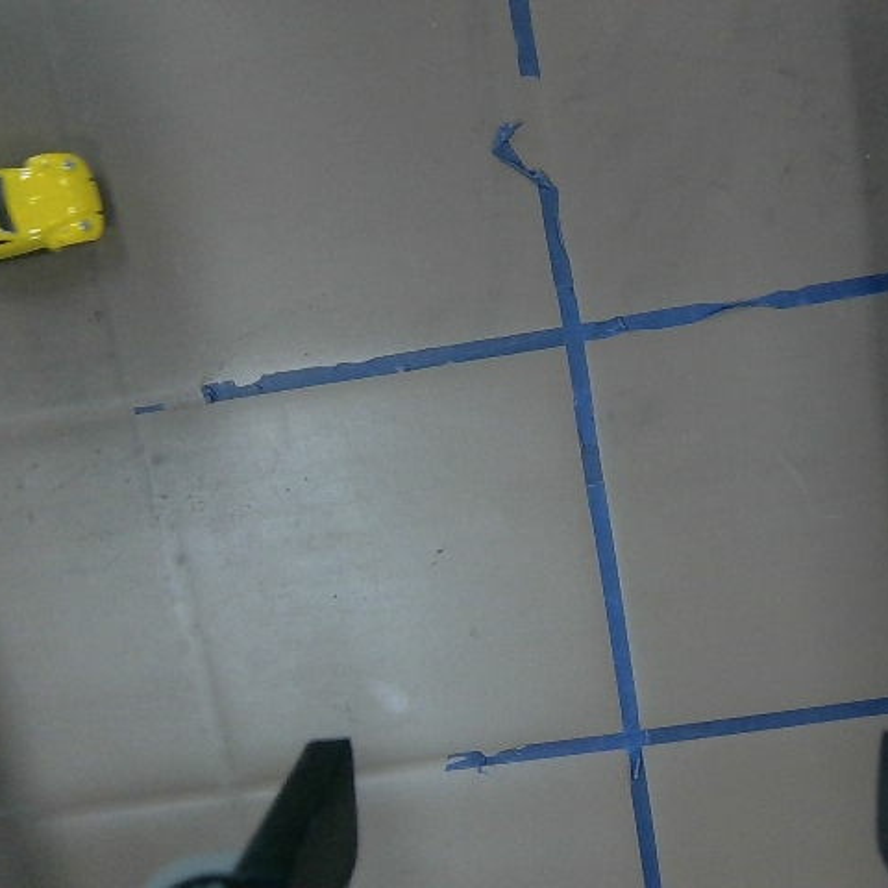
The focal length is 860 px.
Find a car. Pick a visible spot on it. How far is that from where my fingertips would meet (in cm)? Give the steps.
Where the fingertips would meet: pixel (612, 759), depth ≈ 16.0 cm
Car: pixel (21, 206), depth ≈ 43.9 cm
Forward = object depth - fingertip depth = 43.9 - 16.0 = 27.9 cm
Right of the fingertips ≈ -28.6 cm
Down from the fingertips ≈ -18.0 cm
Total distance = √(forward² + right² + down²) = √(27.9² + (-28.6)² + (-18.0)²) = 43.8 cm
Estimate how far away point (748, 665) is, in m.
0.497
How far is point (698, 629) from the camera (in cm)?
49.4
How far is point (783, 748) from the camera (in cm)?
50.5
